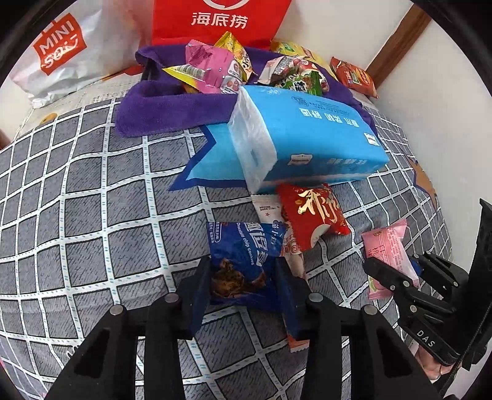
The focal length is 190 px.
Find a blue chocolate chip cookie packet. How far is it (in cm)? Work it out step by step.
Pixel: (245, 250)
Edges: (245, 305), (246, 222)
Size in pixels = √((246 - 245)² + (305 - 222)²) = 83 px
Actual size ≈ 5.4 cm
Depth = focal length · actual size / size in pixels = 190 · 5.4 / 83 = 12.4 cm
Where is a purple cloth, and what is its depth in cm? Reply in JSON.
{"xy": [156, 106], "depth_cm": 13.5}
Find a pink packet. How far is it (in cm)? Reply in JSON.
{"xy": [383, 243], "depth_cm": 13.9}
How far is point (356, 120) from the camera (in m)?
0.159
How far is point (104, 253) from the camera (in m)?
0.108
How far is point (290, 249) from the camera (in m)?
0.126
